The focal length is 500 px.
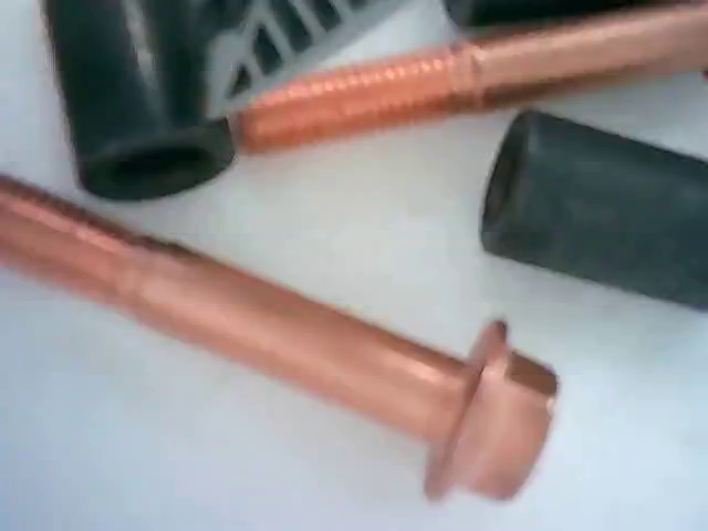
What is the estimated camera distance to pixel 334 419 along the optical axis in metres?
0.166

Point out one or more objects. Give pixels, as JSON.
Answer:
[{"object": "copper bolt", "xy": [277, 343]}, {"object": "black sleeve", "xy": [596, 211]}]

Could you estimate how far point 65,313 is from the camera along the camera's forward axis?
0.150 m

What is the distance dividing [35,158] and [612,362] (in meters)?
0.186

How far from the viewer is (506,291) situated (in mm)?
158

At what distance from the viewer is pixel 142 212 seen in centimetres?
14.4

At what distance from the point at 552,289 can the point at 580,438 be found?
0.056 m

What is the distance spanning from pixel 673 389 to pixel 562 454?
0.043m

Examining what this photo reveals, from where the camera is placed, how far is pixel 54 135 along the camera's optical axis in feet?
0.452

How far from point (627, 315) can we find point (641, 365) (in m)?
0.019

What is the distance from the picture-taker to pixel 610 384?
16.8cm

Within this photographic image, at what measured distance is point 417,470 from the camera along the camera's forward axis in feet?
0.568

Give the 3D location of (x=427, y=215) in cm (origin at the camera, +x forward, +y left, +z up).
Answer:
(15.0, -1.9, 1.5)

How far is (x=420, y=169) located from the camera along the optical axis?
0.479 ft

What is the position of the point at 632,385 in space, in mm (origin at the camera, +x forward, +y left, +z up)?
(169, -90, -40)
